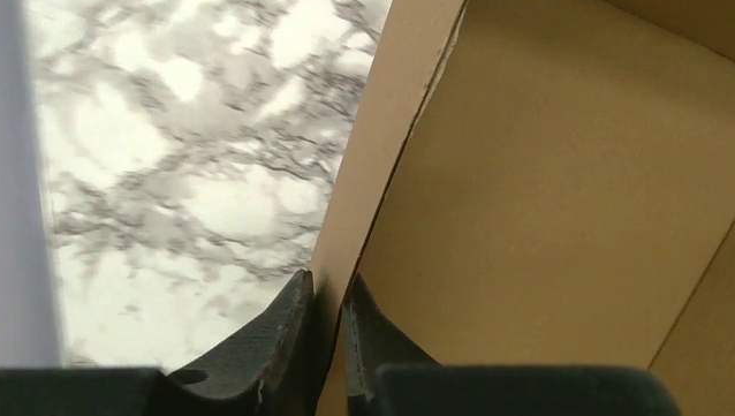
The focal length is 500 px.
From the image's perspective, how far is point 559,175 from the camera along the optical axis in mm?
191

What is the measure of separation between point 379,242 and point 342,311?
0.218ft

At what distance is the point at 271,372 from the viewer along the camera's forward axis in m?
0.075

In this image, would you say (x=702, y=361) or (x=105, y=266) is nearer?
(x=702, y=361)

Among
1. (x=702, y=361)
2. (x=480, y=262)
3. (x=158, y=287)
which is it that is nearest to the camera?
(x=480, y=262)

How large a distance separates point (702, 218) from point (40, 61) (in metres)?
0.479

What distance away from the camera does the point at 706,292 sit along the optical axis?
0.712ft

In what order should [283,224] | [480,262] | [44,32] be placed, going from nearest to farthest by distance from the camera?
1. [480,262]
2. [283,224]
3. [44,32]

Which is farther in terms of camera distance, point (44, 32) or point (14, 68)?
point (14, 68)

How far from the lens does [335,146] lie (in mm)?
312

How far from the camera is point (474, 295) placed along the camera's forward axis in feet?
0.640

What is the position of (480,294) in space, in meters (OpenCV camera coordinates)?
(0.044, 0.034, 0.196)

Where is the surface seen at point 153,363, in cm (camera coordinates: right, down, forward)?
(-16.7, 12.2, 38.2)

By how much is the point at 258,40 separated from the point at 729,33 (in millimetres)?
255

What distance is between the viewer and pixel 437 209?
0.180 metres

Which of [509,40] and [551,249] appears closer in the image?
[509,40]

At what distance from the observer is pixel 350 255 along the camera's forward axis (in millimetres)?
121

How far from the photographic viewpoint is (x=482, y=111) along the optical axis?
17.4 centimetres

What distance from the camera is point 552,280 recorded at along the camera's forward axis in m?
0.204

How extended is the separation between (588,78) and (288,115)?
19.3cm

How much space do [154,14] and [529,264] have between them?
319mm

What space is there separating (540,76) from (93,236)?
0.367 metres

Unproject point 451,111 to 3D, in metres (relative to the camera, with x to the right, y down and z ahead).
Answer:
(0.028, -0.033, 0.170)
